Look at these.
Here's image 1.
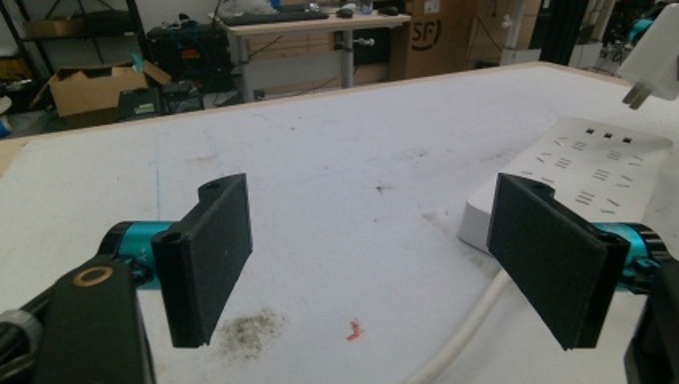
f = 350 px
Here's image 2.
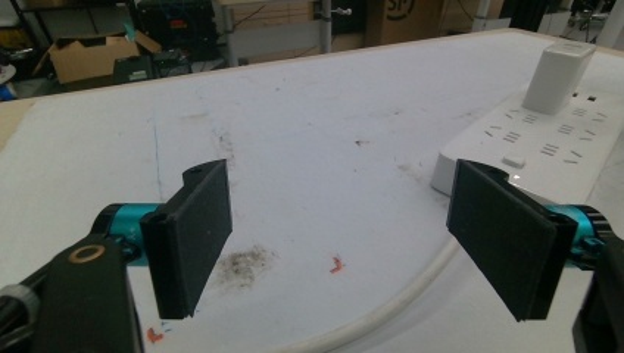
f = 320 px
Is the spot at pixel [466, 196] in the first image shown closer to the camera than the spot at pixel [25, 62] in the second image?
yes

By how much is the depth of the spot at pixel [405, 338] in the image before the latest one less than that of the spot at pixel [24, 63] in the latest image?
216.6 cm

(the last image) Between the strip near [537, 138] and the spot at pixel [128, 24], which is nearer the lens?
the strip near [537, 138]

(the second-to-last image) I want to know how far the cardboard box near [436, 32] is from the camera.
roughly 253.0 cm

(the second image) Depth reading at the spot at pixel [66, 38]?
roughly 222.8 cm

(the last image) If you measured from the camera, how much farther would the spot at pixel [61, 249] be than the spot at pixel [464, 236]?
roughly 9.4 cm

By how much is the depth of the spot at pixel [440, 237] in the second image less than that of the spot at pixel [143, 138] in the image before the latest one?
18.1 cm

